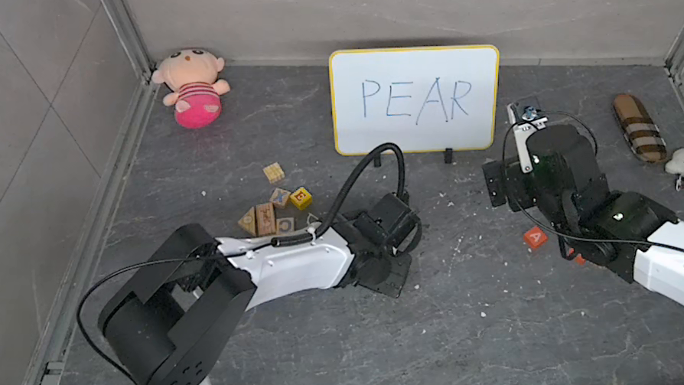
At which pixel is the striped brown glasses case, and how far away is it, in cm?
(641, 134), 107.9 cm
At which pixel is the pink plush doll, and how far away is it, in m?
(191, 77), 1.116 m
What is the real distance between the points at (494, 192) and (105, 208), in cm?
74.4
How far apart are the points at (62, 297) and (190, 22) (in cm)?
57.2
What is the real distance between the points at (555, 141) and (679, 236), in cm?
15.0
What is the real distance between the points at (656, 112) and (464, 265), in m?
0.544
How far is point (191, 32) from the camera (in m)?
1.209
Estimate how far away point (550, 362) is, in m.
0.840
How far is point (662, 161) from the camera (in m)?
1.050
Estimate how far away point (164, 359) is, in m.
0.456
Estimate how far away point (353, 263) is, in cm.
65.1
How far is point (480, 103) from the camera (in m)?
1.019
